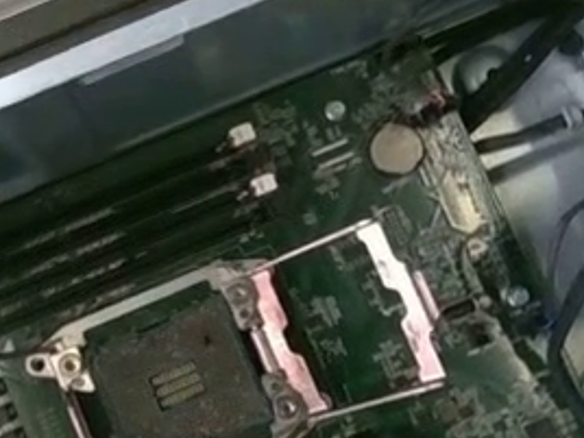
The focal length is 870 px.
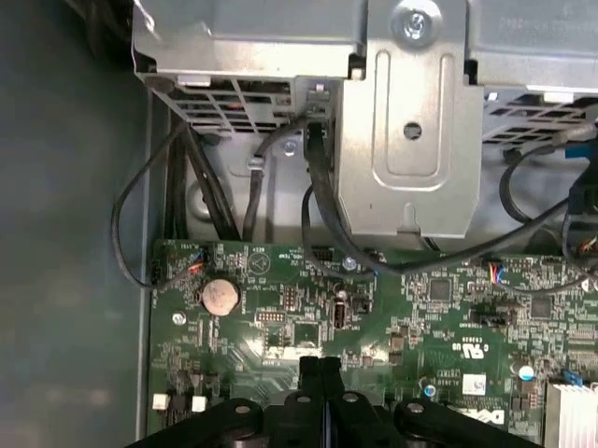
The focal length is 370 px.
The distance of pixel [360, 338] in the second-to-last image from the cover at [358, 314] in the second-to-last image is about 0.9 centimetres.
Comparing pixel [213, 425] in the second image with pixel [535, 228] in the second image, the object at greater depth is pixel [535, 228] in the second image.
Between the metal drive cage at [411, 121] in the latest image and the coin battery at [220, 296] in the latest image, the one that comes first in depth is the metal drive cage.
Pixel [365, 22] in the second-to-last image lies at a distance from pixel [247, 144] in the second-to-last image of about 6.4 centimetres.
